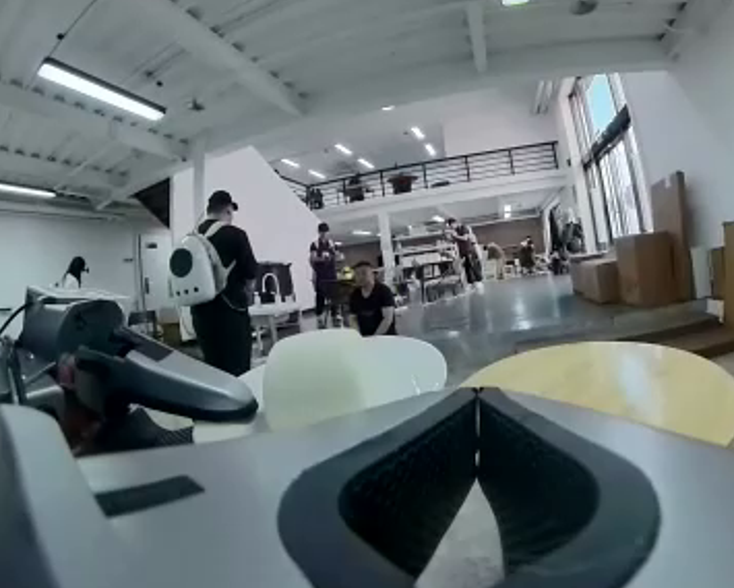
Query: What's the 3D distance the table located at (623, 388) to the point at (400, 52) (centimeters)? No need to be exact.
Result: 286 cm
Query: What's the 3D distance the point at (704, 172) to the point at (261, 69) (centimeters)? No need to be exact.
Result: 399 cm
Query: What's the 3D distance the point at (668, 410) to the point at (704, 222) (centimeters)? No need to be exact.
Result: 279 cm
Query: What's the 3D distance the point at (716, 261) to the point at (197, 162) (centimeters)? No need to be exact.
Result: 555 cm
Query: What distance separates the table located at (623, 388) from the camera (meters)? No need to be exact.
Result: 0.46 m
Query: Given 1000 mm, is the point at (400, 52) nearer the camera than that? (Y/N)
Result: N
